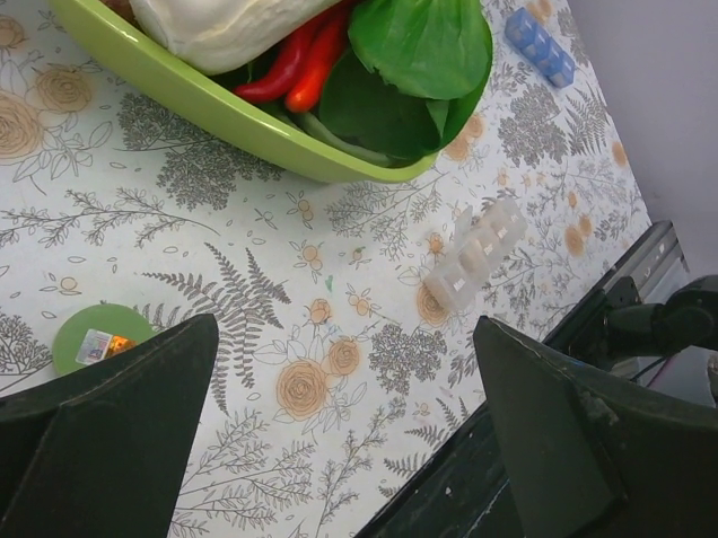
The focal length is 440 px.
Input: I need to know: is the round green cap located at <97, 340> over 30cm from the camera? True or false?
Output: false
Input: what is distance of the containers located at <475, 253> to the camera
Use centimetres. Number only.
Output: 40.1
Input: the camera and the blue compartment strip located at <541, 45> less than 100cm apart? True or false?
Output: true
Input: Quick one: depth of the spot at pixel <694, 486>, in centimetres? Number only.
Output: 5.7
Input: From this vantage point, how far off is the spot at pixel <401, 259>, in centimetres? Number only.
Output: 38.2
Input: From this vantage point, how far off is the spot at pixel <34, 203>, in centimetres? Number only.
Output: 23.7
